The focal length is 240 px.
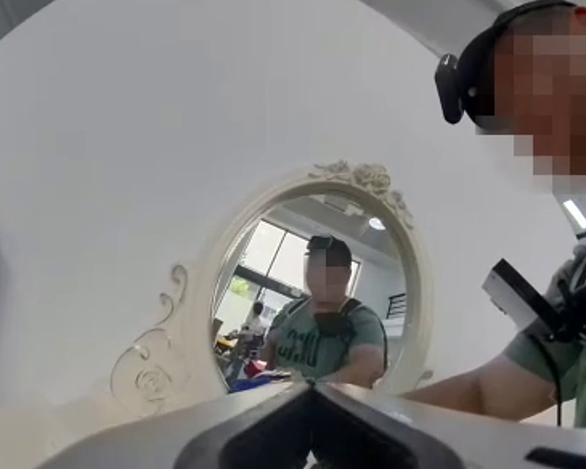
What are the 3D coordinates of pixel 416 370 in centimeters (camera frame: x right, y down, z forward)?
(28.3, 30.7, 46.2)

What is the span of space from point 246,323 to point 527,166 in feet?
5.221

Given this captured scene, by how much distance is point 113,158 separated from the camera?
20.85 inches

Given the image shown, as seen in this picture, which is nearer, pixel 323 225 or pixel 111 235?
pixel 111 235

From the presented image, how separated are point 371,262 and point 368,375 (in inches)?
10.86

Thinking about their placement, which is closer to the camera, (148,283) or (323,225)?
(148,283)

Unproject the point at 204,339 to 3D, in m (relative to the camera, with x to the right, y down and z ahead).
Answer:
(-0.166, 0.191, 0.412)

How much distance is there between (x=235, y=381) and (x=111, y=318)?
10.85 inches

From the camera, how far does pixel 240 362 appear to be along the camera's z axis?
17.74 inches

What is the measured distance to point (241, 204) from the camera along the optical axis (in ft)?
1.730

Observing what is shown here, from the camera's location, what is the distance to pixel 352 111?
28.97 inches

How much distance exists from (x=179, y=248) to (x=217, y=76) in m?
0.559

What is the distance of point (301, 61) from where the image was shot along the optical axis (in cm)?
79.4

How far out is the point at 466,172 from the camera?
784mm

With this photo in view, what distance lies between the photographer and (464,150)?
0.841 meters

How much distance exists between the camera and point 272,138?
24.30 inches

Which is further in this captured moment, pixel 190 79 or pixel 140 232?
pixel 190 79
